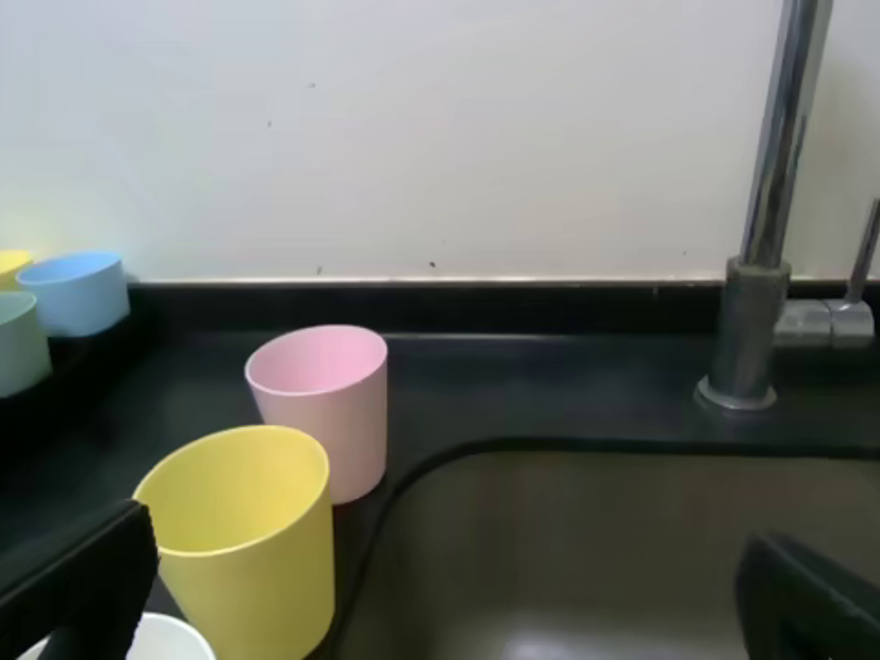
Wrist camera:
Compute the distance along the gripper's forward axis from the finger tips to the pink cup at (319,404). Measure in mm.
175 millimeters
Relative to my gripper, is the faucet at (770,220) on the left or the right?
right
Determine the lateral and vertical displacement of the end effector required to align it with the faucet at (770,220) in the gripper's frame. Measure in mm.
right 181 millimeters and down 28 millimeters
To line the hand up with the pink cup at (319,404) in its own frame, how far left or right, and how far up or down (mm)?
left 65 millimeters and down 94 millimeters
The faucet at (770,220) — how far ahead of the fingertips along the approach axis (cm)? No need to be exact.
27 centimeters
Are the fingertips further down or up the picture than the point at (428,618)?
up
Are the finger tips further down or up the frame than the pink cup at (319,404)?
down
